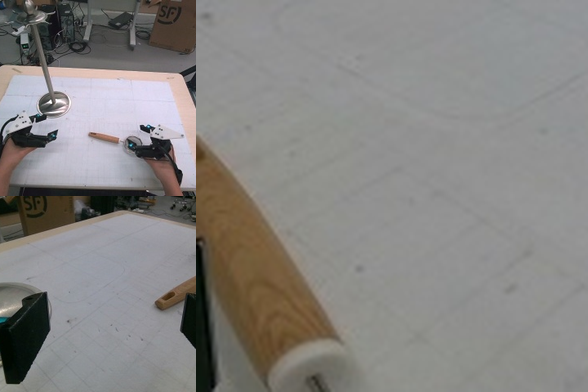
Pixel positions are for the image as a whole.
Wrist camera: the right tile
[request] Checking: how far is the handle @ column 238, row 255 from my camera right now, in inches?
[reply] ~7.0 inches.
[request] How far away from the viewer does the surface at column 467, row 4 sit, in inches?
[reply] ~13.7 inches.
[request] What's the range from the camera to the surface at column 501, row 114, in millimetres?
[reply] ~268 millimetres.
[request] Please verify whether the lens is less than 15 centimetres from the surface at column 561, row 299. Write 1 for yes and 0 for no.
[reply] 0
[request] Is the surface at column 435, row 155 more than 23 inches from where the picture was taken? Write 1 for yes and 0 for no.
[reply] 0
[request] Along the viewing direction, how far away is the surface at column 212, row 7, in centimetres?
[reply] ~34.9 centimetres.
